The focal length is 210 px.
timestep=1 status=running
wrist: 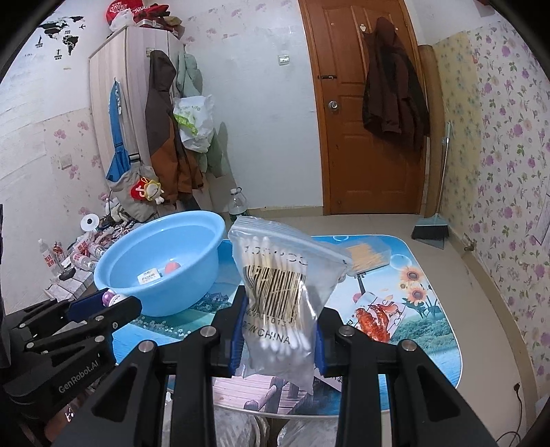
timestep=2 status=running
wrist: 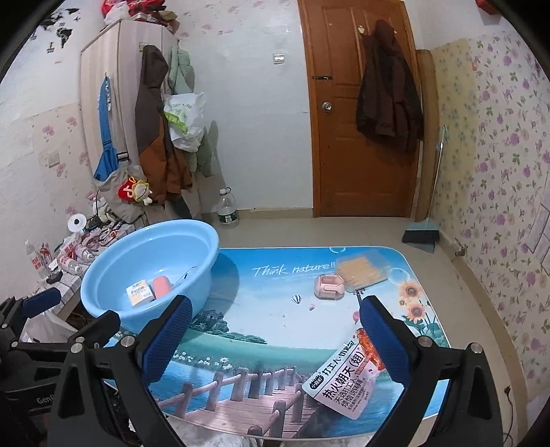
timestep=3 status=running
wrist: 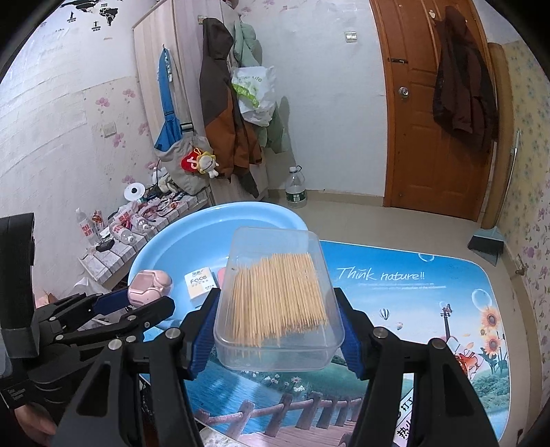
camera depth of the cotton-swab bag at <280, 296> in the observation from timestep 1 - 10cm
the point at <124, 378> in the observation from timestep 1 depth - 4cm
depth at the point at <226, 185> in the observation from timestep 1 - 176cm
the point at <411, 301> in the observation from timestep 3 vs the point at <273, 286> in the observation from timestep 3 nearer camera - the point at <273, 286> in the observation from timestep 3
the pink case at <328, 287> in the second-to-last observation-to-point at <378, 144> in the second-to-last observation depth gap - 106cm
